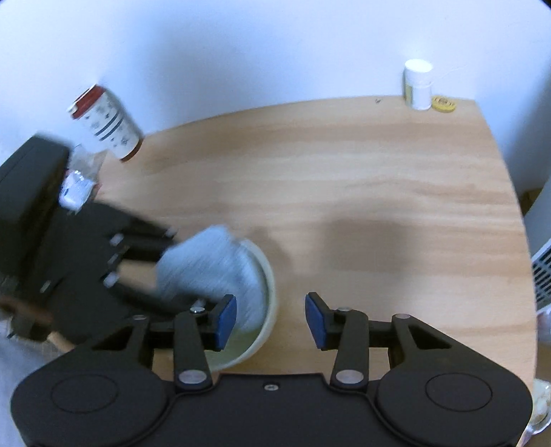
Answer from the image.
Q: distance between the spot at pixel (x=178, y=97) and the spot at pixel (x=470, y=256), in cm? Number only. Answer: 50.4
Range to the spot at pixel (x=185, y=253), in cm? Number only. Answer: 17.7
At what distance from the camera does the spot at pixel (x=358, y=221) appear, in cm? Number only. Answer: 26.3
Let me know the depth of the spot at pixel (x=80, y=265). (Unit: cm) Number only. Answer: 12.9
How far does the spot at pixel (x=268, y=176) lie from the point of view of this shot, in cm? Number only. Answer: 33.5
